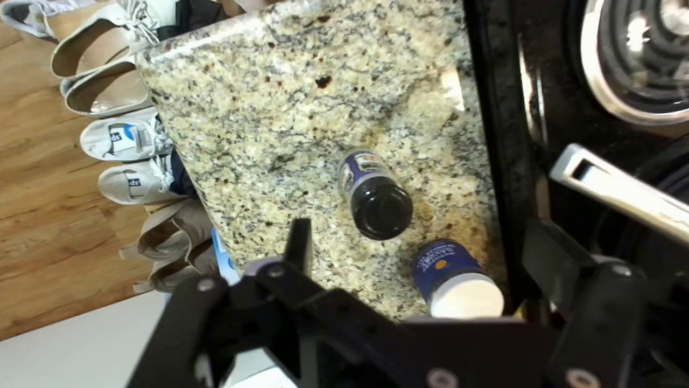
How far is the spot at pixel (590,311) from where the picture was taken in centimetres? Answer: 9.2 centimetres.
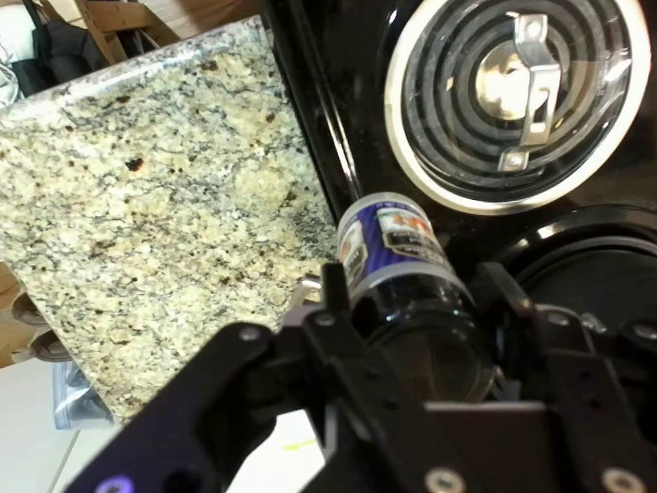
How far is the spot at pixel (497,64) from where the picture was taken in centimetres? Answer: 32.9 centimetres.
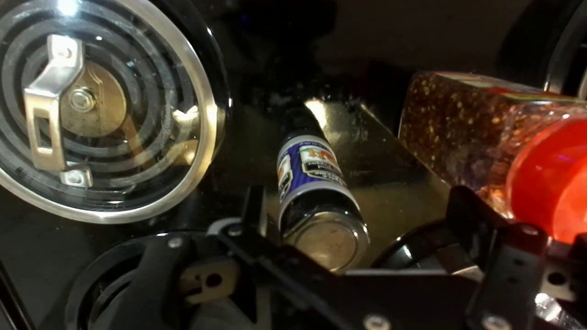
How far is the spot at pixel (498,195) from where the picture was taken in centimetres? Answer: 14.4 centimetres.
